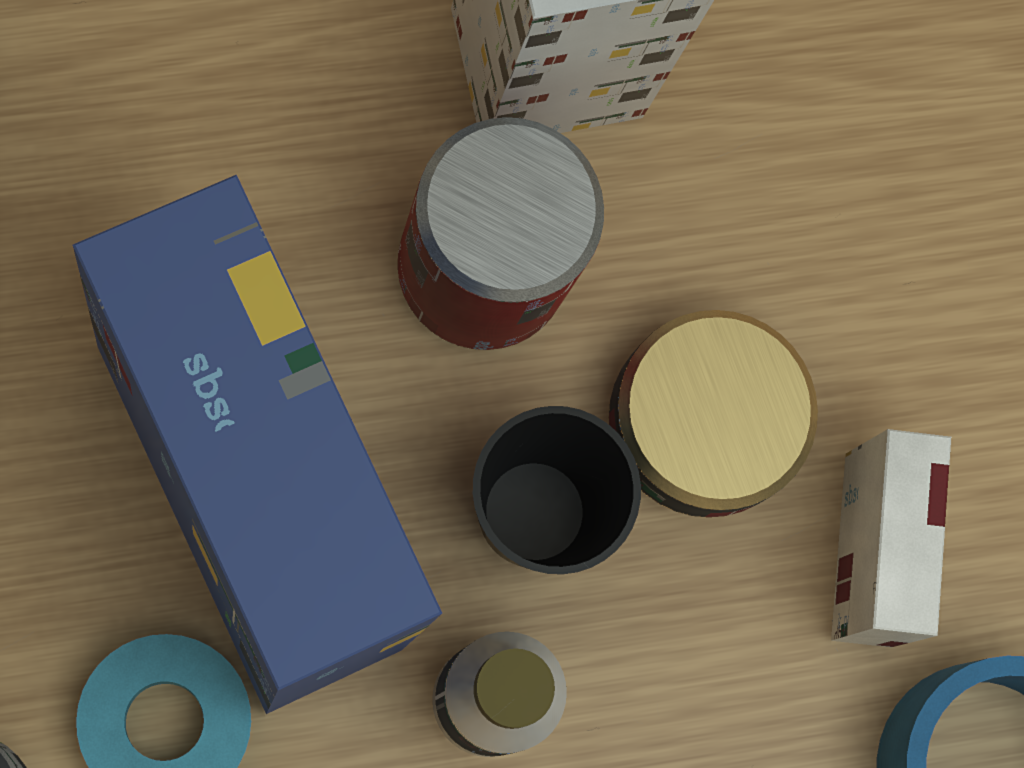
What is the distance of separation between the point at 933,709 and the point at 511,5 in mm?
333

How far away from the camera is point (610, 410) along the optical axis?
107.0 cm

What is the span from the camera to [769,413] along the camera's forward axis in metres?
1.051

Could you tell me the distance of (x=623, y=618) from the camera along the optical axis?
106.4 centimetres

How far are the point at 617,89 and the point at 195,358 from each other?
261mm

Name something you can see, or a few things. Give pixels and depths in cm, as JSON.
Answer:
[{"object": "box", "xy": [891, 539], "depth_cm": 101.0}, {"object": "bottle", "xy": [499, 695], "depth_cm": 95.5}]

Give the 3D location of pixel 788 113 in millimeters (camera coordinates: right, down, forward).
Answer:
(122, -120, 1111)

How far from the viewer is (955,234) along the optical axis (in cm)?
111.1

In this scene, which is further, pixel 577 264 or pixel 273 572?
pixel 577 264

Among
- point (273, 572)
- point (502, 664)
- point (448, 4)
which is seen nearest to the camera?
point (273, 572)

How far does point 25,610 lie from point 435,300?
213mm

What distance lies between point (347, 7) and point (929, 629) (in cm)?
36.7

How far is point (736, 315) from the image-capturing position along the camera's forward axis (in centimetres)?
105.9

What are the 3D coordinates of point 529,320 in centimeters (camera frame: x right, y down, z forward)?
(0.7, -2.6, 102.2)

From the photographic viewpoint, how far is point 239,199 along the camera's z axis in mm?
877

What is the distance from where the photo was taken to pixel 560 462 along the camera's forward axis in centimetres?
105.8

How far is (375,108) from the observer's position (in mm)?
1090

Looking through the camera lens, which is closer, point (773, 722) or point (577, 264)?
point (577, 264)
